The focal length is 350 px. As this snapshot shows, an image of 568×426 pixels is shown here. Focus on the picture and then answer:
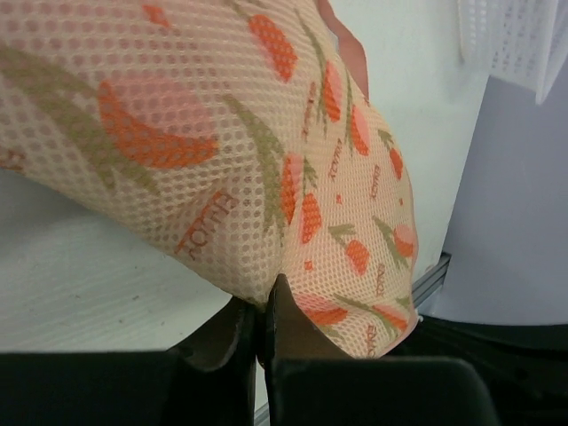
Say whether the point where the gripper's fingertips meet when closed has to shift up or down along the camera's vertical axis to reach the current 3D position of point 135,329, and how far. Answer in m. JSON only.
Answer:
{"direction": "down", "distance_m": 0.046}

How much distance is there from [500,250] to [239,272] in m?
0.717

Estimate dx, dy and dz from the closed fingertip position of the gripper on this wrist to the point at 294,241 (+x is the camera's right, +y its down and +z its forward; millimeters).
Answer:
(10, -13, 7)

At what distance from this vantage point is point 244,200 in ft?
0.334

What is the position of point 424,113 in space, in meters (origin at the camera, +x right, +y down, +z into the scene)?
(0.168, -0.128, 0.428)

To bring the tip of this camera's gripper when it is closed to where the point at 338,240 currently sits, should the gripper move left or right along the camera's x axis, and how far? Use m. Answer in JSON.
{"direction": "right", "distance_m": 0.033}

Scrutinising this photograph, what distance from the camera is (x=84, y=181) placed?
93 millimetres

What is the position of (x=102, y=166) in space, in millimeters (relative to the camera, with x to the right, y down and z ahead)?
(-50, -13, 91)

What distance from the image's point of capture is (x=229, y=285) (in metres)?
0.106

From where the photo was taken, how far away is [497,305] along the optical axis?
701 millimetres

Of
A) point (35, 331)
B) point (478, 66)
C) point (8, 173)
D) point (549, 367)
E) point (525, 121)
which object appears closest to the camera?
point (8, 173)

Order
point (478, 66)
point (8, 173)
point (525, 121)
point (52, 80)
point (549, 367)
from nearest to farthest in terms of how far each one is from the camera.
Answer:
point (52, 80)
point (8, 173)
point (549, 367)
point (478, 66)
point (525, 121)

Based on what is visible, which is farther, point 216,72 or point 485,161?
point 485,161

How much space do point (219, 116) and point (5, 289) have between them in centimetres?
13.7

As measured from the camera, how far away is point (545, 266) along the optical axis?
2.067ft

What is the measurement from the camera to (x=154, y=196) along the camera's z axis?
9.8cm

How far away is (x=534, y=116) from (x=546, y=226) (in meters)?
0.196

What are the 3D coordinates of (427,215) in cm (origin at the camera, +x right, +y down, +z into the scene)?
(22.1, -0.1, 55.5)

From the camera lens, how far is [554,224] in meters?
0.608

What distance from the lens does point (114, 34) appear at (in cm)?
8.2

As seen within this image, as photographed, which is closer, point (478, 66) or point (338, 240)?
point (338, 240)

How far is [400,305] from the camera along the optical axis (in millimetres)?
212

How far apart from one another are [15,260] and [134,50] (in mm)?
125

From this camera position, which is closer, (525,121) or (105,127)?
(105,127)

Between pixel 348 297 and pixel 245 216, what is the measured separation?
9.6 cm

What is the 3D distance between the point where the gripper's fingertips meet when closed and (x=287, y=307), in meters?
0.050

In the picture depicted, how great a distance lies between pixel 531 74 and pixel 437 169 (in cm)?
17.2
